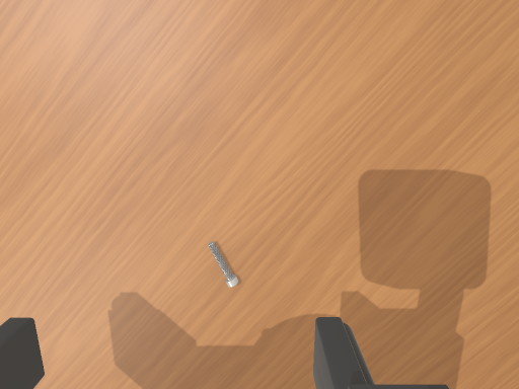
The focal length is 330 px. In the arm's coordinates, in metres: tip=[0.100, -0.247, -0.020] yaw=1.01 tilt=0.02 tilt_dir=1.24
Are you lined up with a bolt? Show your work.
Bolt: at (223, 265)
Where the gripper would land: (199, 280)
Error right in the image ≈ 0.010 m
Error up in the image ≈ 0.008 m
Image right, in the arm's axes = (cos(yaw), sin(yaw)) = (cos(1.01), sin(1.01)) = (0.532, 0.847)
Image up, in the arm's axes = (-sin(yaw), cos(yaw)) = (-0.847, 0.532)
Move = error right × image right + error up × image up = 0.010 × (0.532, 0.847) + 0.008 × (-0.847, 0.532) = (-0.001, 0.013) m
Goal = tip + move = (0.100, -0.247) + (-0.001, 0.013) = (0.099, -0.234) m
Length of the move = √((-0.001)² + 0.013²) = 0.013 m
Lined up (within 0.02 m)? 0.013 < 0.02, so yes
